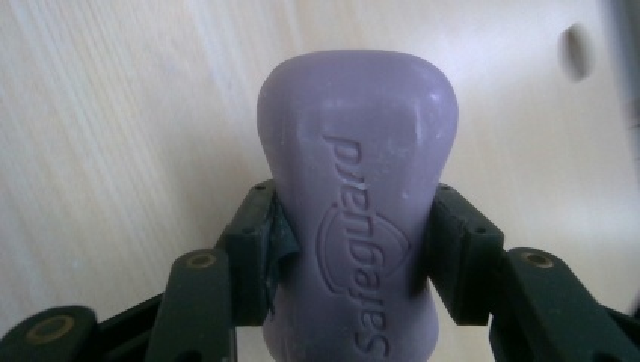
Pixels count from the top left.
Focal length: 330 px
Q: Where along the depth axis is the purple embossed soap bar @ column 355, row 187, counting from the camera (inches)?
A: 2.9 inches.
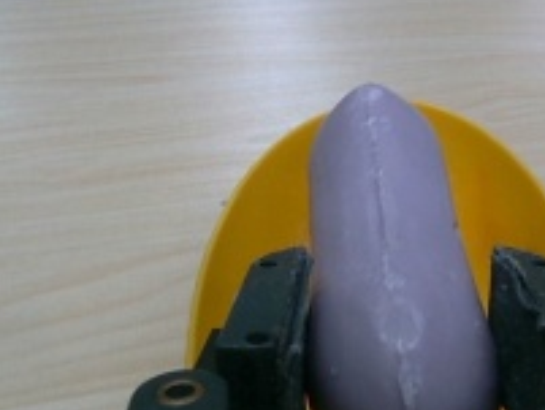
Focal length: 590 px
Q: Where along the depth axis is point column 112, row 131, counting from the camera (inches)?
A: 9.8 inches.
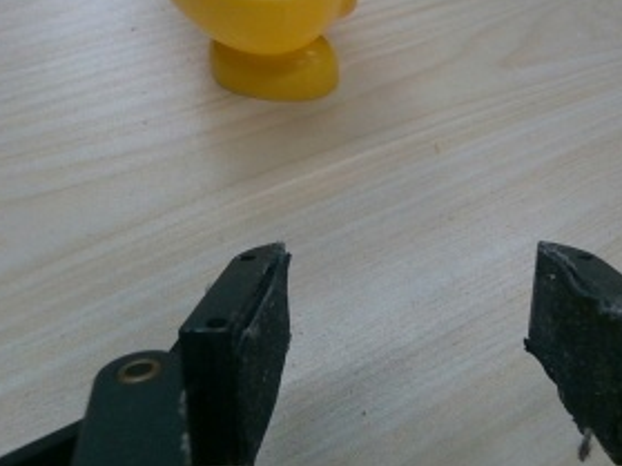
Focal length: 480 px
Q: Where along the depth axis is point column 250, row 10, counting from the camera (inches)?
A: 5.6 inches.
